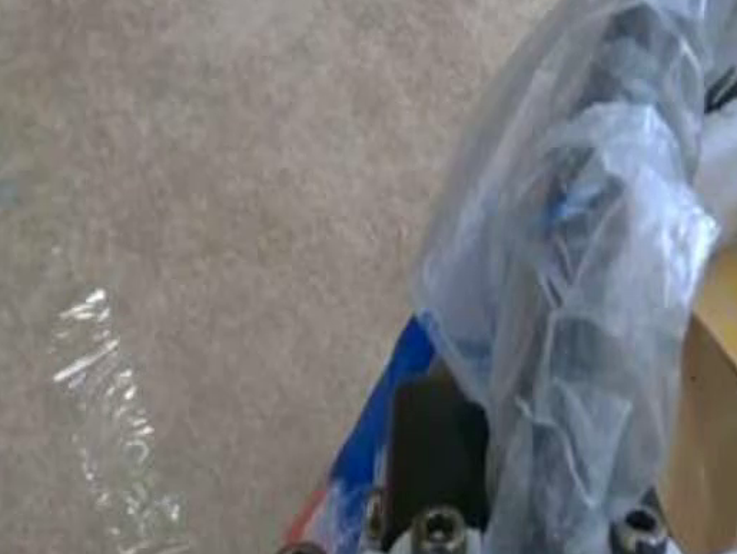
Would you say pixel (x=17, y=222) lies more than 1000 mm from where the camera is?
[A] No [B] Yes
[A] No
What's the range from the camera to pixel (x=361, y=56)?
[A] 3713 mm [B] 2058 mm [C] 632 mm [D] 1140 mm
[C] 632 mm
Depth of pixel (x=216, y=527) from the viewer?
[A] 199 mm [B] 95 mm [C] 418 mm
[C] 418 mm
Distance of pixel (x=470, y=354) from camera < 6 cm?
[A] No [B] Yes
[A] No
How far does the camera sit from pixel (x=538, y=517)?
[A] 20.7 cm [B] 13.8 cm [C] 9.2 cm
[C] 9.2 cm
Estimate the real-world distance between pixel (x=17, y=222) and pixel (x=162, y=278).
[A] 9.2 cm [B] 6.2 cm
[A] 9.2 cm
